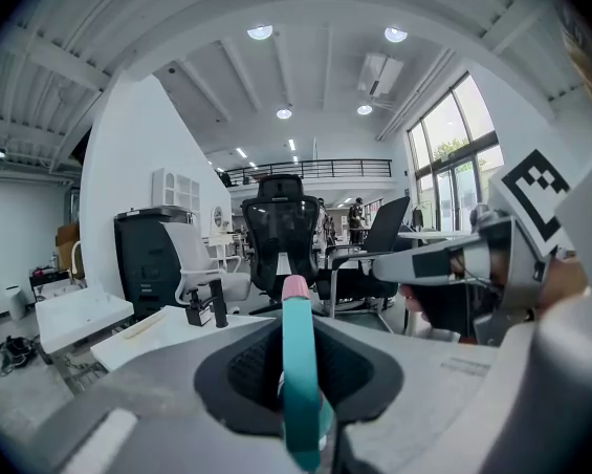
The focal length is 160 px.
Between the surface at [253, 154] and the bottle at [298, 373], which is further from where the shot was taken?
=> surface at [253, 154]
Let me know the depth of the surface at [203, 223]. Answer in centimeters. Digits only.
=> 308.5
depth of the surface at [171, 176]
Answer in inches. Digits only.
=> 83.1
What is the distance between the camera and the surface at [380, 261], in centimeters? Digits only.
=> 14.1
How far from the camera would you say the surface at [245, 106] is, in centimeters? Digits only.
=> 470.0
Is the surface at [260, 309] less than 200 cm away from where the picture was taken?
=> yes
